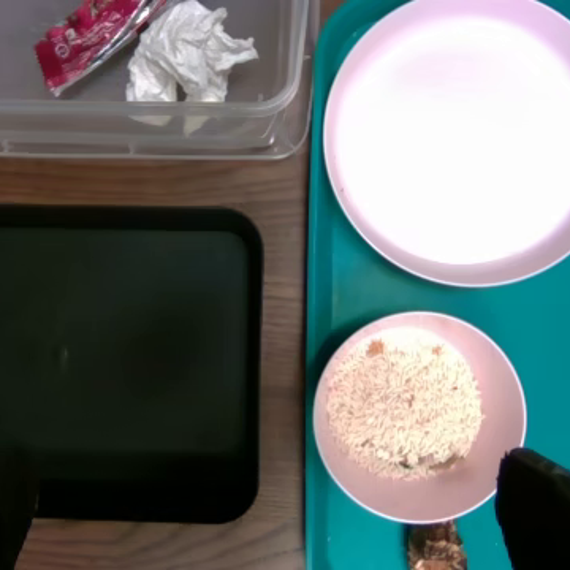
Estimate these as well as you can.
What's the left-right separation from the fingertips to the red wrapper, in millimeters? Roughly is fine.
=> left by 103
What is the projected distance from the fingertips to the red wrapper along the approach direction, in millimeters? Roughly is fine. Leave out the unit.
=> 278
